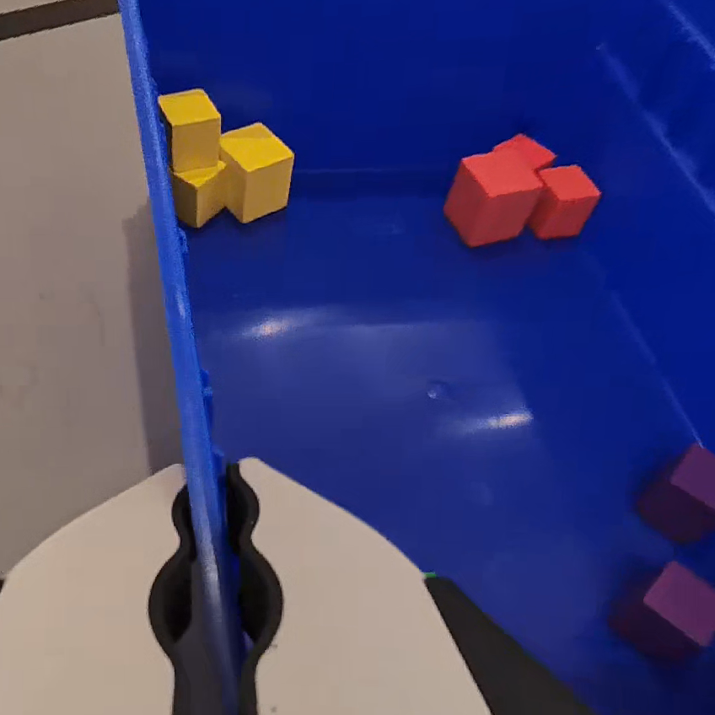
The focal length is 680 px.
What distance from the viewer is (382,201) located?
0.34 m

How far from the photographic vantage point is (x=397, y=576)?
0.307 feet

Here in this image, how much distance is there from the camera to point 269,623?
0.09m

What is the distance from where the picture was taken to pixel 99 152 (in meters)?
0.33

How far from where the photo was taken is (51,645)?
7.2cm

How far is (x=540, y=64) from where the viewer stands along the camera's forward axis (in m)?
0.34

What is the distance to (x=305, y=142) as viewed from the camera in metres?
0.33
